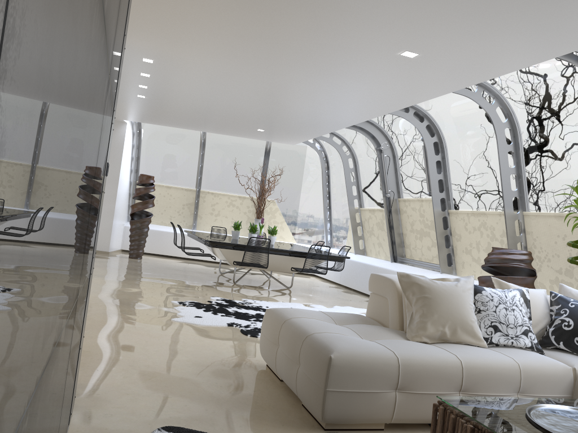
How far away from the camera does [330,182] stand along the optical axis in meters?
12.3

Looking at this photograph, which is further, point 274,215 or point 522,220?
point 274,215

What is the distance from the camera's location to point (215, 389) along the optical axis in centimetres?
336

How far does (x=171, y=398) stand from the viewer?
3094mm

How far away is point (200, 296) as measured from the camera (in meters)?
7.05

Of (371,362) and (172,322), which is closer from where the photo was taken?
(371,362)

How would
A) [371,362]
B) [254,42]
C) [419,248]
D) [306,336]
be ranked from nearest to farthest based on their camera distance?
[371,362] < [306,336] < [254,42] < [419,248]

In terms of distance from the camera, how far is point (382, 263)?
374 inches

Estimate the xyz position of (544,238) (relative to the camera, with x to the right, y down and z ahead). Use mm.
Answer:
(3147, 274, 6155)

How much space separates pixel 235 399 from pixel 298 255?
5.10 m

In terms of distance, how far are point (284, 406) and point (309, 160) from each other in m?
9.35

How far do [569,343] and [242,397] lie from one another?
7.97ft

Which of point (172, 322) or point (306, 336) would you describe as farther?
point (172, 322)

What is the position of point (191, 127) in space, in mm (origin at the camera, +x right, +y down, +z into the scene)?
(-2027, -1852, 10361)

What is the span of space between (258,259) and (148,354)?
3818 millimetres

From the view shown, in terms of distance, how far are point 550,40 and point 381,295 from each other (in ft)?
8.07

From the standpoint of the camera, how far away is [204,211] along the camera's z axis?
40.6 ft

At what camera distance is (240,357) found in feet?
13.8

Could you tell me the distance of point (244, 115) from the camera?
851 centimetres

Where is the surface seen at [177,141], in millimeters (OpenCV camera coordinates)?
(-2659, -1784, 11937)

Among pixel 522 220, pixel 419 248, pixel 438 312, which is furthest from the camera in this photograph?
pixel 419 248

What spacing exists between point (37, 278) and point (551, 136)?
6331 mm

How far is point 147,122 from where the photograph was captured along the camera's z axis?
34.6 feet
